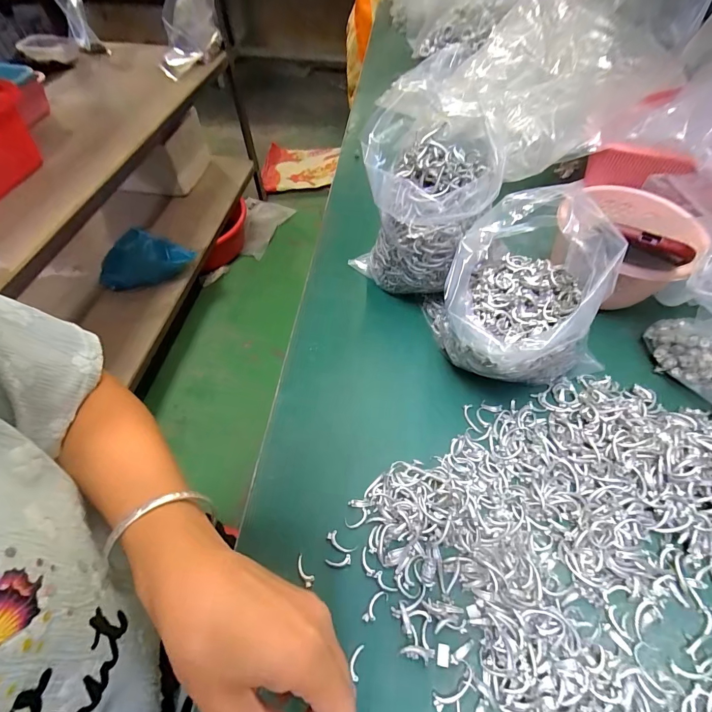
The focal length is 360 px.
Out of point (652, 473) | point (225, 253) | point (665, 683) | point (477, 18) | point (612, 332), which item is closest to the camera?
point (665, 683)

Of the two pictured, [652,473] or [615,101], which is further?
[615,101]

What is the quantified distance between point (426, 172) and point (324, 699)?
1.196 ft

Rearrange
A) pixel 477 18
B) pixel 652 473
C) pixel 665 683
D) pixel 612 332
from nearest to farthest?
1. pixel 665 683
2. pixel 652 473
3. pixel 612 332
4. pixel 477 18

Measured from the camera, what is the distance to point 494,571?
0.268 m

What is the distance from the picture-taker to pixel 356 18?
1003mm

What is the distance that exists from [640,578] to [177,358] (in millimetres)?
1319

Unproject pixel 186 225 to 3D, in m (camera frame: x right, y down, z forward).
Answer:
(-0.635, -0.490, 1.342)

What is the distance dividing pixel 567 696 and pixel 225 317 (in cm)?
131.6

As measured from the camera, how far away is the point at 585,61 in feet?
1.765

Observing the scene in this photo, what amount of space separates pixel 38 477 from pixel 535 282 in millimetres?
392

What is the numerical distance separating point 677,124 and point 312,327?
1.722ft

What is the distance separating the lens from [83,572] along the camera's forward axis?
0.198 metres

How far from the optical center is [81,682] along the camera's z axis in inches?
7.28

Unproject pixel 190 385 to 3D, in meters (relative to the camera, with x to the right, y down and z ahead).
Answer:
(-0.562, 0.101, 1.218)

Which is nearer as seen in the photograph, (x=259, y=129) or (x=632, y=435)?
(x=632, y=435)

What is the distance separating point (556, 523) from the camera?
0.292 m

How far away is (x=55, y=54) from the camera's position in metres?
1.112

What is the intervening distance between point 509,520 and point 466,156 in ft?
1.045

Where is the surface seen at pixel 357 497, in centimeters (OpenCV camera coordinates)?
(0.1, 11.9, 30.1)

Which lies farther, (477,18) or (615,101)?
(477,18)

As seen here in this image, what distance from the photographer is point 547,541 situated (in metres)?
0.284

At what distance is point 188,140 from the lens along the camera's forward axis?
4.700 ft
